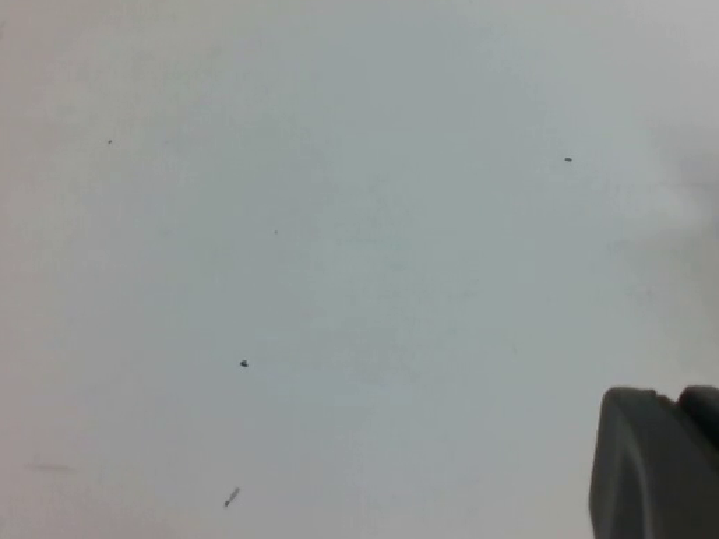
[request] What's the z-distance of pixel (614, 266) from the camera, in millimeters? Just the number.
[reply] 317
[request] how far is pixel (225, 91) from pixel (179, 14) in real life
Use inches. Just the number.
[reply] 2.9
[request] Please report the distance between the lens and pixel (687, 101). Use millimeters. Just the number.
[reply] 373
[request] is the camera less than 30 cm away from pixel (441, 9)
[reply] Nope.
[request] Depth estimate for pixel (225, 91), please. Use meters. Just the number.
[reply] 0.415
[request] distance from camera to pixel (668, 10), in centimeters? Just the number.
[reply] 41.4
